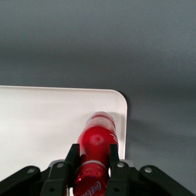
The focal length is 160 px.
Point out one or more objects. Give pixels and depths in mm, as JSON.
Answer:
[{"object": "bottle", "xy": [97, 153], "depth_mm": 149}]

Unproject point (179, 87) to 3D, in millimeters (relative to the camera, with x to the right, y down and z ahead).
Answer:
(160, -20, 305)

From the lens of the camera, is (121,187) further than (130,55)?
No

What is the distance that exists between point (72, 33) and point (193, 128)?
310 millimetres

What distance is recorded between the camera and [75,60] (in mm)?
331

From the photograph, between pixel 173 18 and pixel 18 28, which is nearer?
pixel 173 18

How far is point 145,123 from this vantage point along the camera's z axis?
1.041ft

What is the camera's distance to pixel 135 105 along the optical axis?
318mm

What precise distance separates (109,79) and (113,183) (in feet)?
0.840

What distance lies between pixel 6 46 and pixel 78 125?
0.234m

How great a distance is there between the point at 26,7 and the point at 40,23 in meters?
0.048

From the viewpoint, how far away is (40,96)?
345 mm

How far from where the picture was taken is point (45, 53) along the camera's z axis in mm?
339

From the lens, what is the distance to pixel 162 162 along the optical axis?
1.037 feet

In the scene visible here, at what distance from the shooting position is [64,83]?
0.336 metres

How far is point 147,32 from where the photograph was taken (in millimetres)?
309

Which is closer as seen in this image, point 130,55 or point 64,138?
point 130,55

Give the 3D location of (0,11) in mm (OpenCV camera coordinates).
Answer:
(-214, -190, 349)
